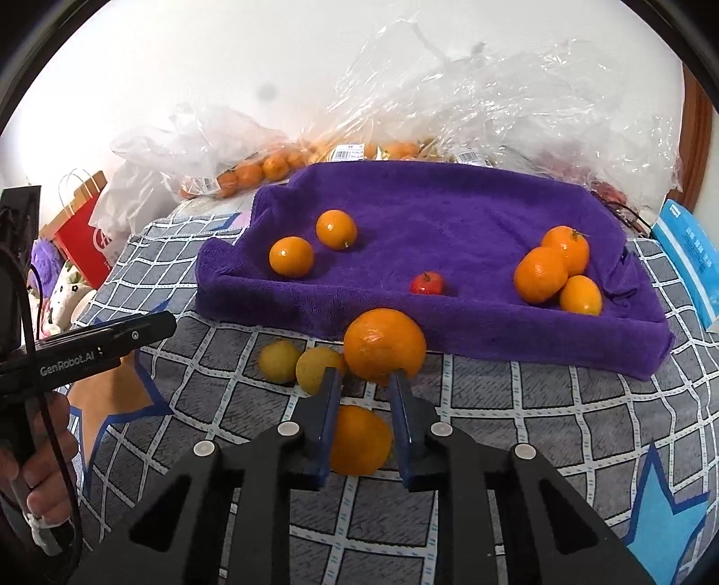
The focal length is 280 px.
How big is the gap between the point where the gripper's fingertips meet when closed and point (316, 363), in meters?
0.030

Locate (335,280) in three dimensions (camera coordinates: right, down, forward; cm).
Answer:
(-2.2, -1.9, 20.5)

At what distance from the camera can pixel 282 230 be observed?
23.4 cm

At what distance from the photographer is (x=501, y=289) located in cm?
18.1

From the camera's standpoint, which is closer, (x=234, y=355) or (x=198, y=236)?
(x=234, y=355)

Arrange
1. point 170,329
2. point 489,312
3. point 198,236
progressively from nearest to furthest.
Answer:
point 489,312
point 170,329
point 198,236

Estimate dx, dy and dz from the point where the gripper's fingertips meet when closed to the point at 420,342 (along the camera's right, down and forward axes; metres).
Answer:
(0.026, -0.019, 0.004)

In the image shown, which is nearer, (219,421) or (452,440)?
(452,440)

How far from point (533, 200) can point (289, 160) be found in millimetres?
347

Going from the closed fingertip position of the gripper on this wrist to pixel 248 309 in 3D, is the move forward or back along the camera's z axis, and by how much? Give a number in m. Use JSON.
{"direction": "forward", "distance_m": 0.047}

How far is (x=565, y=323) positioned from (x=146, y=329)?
9.79 inches

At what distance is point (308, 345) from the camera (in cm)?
17.3

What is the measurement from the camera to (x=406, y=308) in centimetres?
14.3

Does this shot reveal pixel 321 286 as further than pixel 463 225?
No

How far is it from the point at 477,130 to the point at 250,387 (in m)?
0.342

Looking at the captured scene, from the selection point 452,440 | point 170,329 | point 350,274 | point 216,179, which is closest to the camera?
point 452,440

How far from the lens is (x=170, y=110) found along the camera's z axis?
23.2 centimetres

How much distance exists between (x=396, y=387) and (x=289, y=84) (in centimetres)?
48.1

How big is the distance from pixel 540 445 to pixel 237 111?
0.472m

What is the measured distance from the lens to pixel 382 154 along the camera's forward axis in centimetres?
30.7

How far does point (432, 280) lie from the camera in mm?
168

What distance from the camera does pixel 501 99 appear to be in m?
0.222

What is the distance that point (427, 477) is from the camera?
0.064 meters

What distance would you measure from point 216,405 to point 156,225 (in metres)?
0.344

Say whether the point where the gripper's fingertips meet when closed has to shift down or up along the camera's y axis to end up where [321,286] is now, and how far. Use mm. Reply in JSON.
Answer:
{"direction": "up", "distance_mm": 48}

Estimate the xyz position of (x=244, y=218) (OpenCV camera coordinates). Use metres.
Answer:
(-0.144, -0.105, 0.298)

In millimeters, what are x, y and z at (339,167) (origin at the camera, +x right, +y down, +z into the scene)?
(-29, -159, 288)
